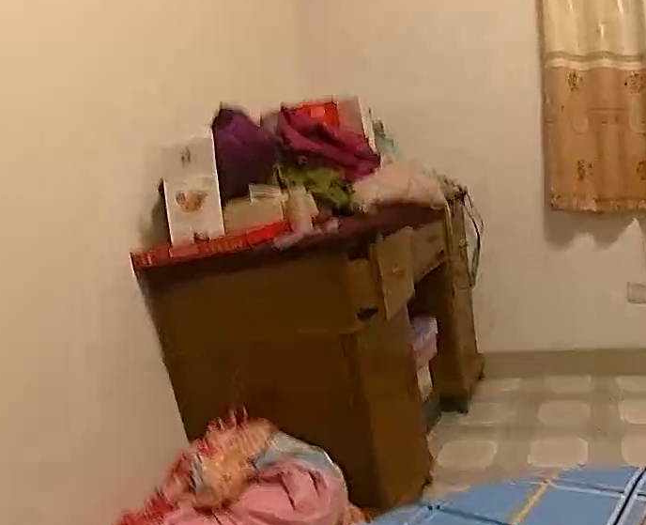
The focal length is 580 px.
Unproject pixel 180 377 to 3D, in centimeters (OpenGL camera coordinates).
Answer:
(-38.8, -28.2, -150.0)

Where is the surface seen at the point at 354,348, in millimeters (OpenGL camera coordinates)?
(69, -189, -1259)

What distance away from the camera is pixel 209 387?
4.789ft

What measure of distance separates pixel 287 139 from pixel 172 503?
1.001 meters

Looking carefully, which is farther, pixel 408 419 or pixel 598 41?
pixel 598 41

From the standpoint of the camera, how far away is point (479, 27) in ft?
6.954

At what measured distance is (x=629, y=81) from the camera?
6.114 feet

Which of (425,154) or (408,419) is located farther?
(425,154)

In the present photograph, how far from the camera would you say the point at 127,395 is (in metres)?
1.366

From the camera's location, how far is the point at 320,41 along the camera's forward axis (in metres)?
2.404

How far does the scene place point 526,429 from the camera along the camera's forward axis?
1.816 meters

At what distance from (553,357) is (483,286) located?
1.361 ft

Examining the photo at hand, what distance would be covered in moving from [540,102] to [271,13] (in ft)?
3.574

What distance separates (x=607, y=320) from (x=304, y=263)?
1438 millimetres

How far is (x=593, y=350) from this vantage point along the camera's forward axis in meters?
2.135

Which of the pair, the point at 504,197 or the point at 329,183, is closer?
the point at 329,183

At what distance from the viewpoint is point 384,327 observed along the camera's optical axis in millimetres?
1371

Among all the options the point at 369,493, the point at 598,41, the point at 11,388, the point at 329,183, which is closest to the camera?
the point at 11,388

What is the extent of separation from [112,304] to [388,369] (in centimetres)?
70.7

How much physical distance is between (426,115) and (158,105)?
3.721 feet

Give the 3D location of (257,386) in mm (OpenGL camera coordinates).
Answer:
(-164, -293, -1391)

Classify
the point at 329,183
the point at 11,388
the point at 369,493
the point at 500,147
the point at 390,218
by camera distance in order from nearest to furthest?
1. the point at 11,388
2. the point at 369,493
3. the point at 390,218
4. the point at 329,183
5. the point at 500,147

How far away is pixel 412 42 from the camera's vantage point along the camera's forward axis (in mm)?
2242
